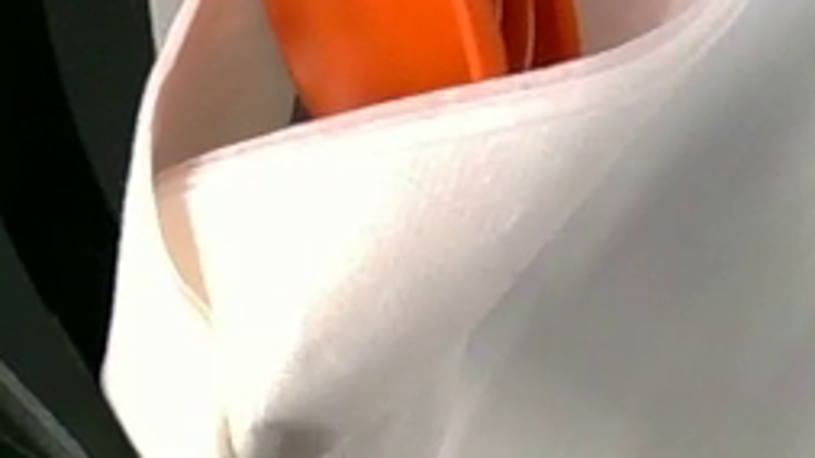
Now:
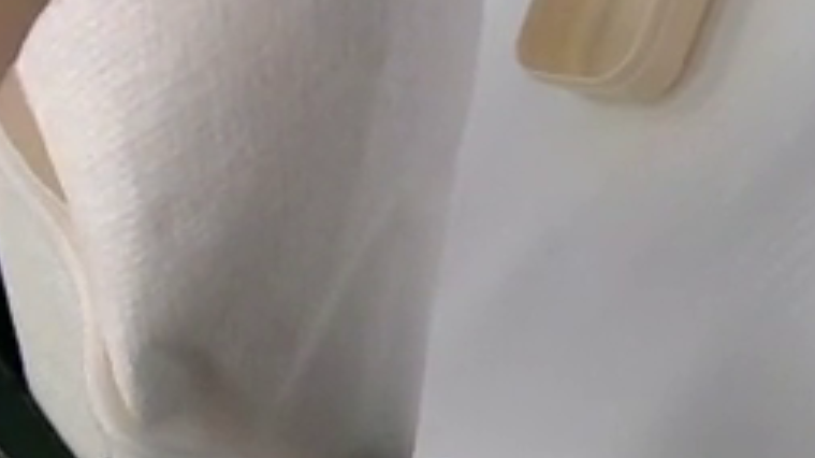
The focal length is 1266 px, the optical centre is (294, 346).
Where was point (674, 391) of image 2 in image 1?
hidden
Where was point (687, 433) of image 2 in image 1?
hidden
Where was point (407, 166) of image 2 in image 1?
moved
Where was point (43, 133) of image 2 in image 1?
moved
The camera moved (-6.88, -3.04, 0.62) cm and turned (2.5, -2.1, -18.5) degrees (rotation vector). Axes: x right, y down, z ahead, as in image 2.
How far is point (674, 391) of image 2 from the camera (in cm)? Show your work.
In image 1: hidden, so can't triangulate
Estimated depth ~ 30.3 cm
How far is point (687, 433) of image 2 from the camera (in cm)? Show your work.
In image 1: hidden, so can't triangulate
Estimated depth ~ 29.7 cm
